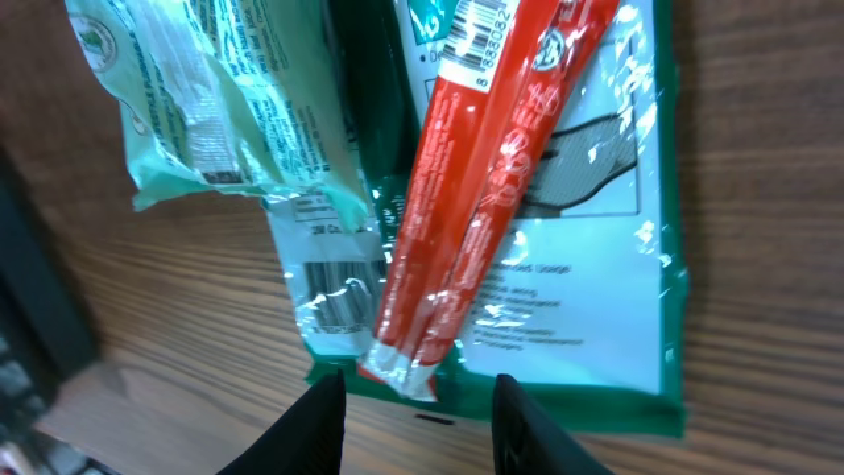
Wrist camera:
Prompt: Numbering the items starting from the image's left edge, which gets number 1, the green package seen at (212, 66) or the barcode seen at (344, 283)?
Response: the green package

Prompt: To shift the view from the barcode toward the green package, should the camera pan left or right?
Response: left

Prompt: Which would a tape measure from the camera show a bigger reading for, the barcode or the green package?
Response: the barcode

